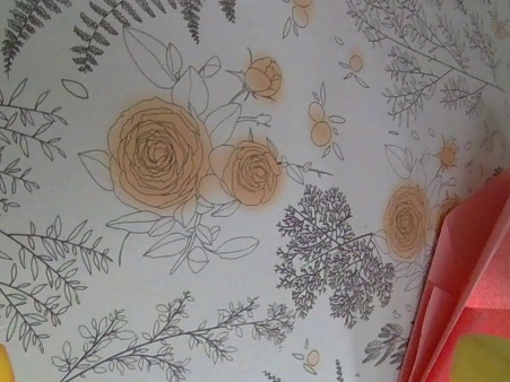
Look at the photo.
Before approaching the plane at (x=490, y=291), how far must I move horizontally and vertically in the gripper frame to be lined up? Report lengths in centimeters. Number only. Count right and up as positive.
[+15.8, -9.1]
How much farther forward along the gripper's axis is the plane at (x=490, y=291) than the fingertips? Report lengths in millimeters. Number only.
143
